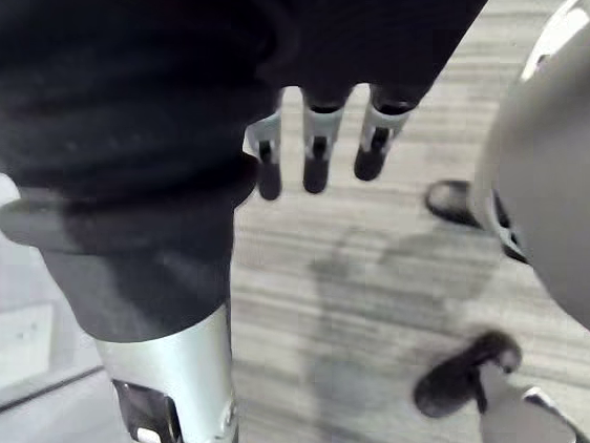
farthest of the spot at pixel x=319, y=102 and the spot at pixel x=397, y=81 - The spot at pixel x=319, y=102.
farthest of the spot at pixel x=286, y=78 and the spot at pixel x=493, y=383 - The spot at pixel x=493, y=383.
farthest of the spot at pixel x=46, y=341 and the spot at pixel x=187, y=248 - The spot at pixel x=46, y=341.
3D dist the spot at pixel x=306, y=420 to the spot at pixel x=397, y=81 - 25 in.
